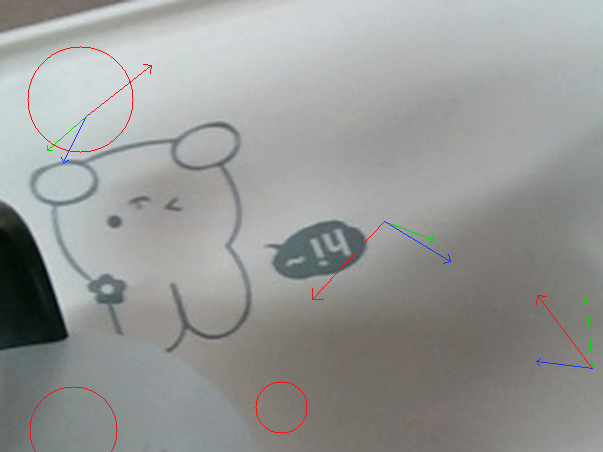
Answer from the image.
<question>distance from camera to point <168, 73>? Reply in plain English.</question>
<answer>That's 23.0 cm.</answer>
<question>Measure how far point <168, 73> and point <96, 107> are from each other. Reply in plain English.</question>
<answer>Just about 2.2 cm.</answer>
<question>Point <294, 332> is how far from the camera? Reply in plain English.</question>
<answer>Approximately 24.9 cm.</answer>
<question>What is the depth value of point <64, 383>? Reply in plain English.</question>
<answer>Depth: 15.3 cm.</answer>
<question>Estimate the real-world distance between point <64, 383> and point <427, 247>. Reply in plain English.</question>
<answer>Roughly 12.7 cm.</answer>
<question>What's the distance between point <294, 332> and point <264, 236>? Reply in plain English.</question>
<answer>Roughly 3.1 cm.</answer>
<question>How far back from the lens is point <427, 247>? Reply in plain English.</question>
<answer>About 24.7 cm.</answer>
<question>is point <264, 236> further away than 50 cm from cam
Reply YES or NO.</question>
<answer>NO</answer>
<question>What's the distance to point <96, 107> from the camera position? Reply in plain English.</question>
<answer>23.0 cm, roughly.</answer>
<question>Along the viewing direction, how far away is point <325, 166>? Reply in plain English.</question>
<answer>Around 23.9 cm.</answer>
